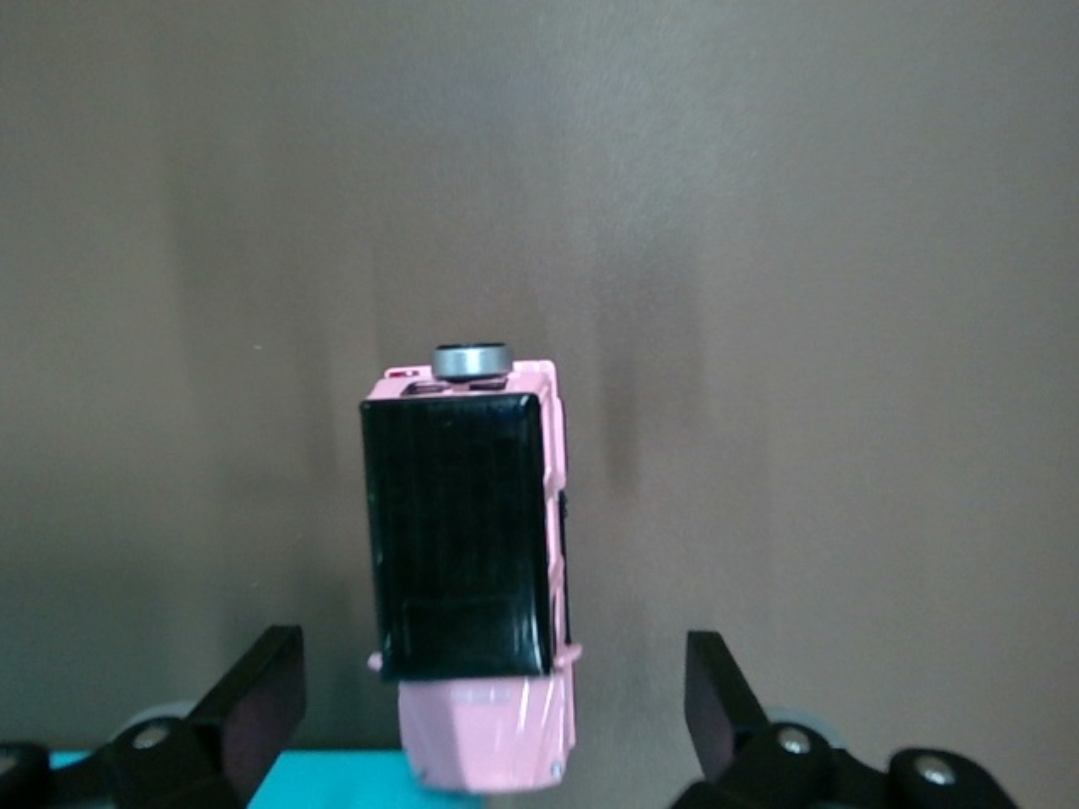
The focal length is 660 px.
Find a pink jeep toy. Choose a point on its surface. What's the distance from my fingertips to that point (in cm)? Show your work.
Where the fingertips would meet: at (500, 644), depth: about 16.4 cm
Pink jeep toy: at (462, 430), depth: about 13.1 cm
Ahead = object depth - fingertip depth = 13.1 - 16.4 = -3.3 cm
Right of the fingertips: about -0.5 cm
Down from the fingertips: about -5.5 cm
Distance = sqrt(ahead^2 + right^2 + down^2) = sqrt((-3.3)^2 + (-0.5)^2 + (-5.5)^2) = 6.4 cm
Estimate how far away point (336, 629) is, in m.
0.211
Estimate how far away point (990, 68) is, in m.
0.191
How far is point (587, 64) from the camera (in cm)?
19.2
